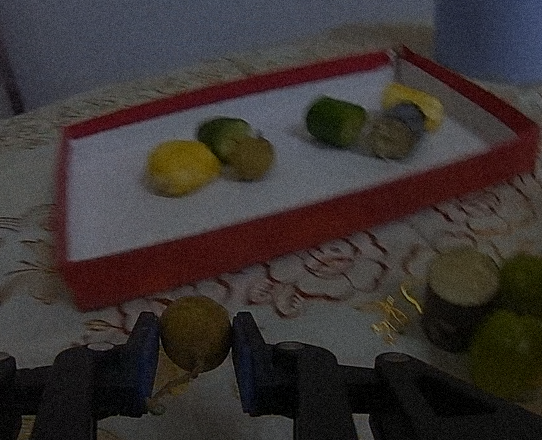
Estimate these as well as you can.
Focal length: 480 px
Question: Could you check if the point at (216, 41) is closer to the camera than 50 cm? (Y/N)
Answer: N

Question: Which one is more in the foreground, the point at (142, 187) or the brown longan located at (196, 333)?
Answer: the brown longan located at (196, 333)

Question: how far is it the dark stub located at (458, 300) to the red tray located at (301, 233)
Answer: approx. 9.5 cm

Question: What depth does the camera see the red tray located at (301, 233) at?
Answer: approx. 25.1 cm

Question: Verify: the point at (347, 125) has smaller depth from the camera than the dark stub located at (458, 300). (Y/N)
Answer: N

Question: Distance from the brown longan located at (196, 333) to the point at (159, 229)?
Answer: approx. 16.9 cm

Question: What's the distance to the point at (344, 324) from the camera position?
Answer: approx. 21.8 cm

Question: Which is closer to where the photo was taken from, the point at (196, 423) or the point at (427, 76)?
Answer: the point at (196, 423)

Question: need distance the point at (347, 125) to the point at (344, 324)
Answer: approx. 16.1 cm

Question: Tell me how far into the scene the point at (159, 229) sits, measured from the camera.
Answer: approx. 28.5 cm

